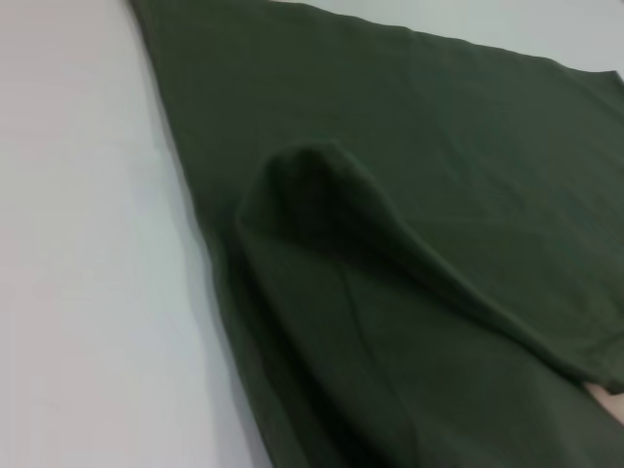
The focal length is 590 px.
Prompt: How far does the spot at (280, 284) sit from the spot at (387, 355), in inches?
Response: Roughly 2.1 inches in a straight line.

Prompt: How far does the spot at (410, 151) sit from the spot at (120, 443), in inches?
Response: Roughly 10.2 inches in a straight line.

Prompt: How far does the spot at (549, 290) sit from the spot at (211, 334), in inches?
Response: Roughly 8.0 inches in a straight line.

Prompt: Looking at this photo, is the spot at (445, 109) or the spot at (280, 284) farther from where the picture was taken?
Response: The spot at (445, 109), I'd say.

